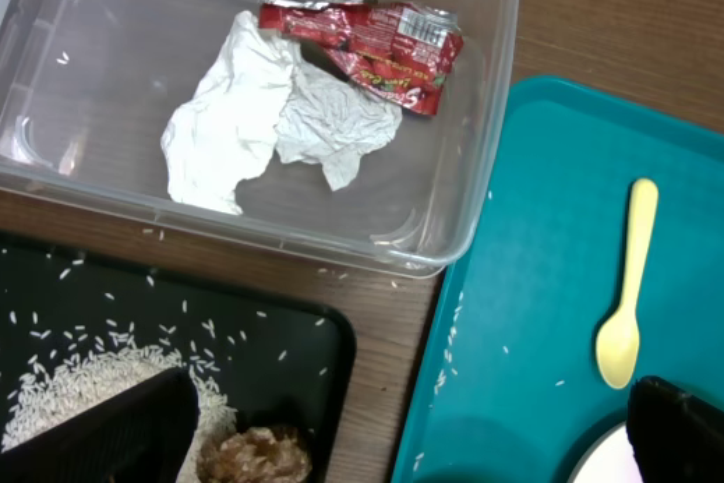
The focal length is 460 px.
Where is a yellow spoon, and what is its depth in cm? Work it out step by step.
Location: (618, 331)
Opposite edges: (610, 386), (645, 179)
Apparent span = sqrt((645 - 610)^2 + (386 - 179)^2) = 210 px
True span: about 15.9 cm
Distance from the camera = focal length * true span / apparent span = 460 * 15.9 / 210 = 34.8 cm
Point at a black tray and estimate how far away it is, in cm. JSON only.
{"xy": [278, 391], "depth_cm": 30.2}
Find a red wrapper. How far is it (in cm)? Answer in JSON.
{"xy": [392, 42], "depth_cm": 31.6}
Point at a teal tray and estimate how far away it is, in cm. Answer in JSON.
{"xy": [519, 411], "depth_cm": 32.4}
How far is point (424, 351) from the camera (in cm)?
32.2
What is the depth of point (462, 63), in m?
0.347
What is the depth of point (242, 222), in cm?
28.0
